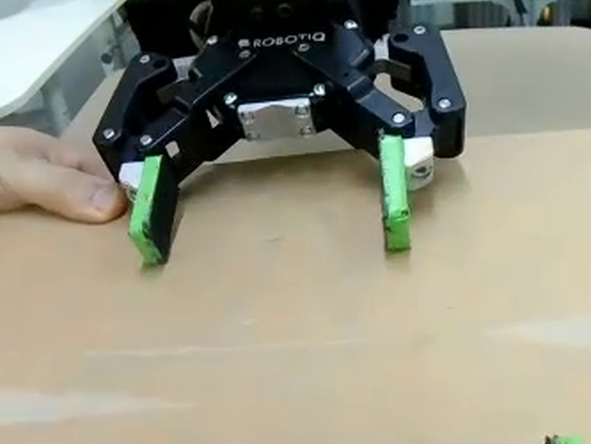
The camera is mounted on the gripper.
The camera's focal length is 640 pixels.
The distance from the camera to the surface at 581,418 is 15 centimetres.
The distance from the camera to the surface at 157,423 is 17 centimetres.
The distance from the camera to the surface at 48,123 is 91 centimetres.
The distance from the camera to the surface at 215,356 is 20 centimetres.
The distance from the camera to the surface at 78,176 is 28 centimetres.
The distance from the camera to the surface at 192,173 is 28 centimetres.
distance from the surface at 48,123 to the surface at 192,173 is roughly 72 centimetres
